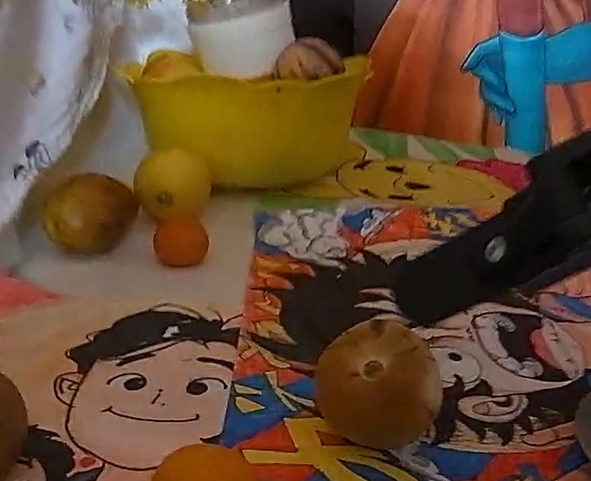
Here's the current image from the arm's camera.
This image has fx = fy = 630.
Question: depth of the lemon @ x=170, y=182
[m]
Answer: around 0.420 metres

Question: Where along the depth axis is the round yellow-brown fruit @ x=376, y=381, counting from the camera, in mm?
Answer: around 220 millimetres

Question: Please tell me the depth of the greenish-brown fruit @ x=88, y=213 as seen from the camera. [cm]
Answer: around 36.8 centimetres

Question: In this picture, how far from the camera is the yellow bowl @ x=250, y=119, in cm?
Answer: around 44.8 centimetres

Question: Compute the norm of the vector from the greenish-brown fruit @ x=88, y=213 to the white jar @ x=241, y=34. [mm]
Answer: around 186 millimetres

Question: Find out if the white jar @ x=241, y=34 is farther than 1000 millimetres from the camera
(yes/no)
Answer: no

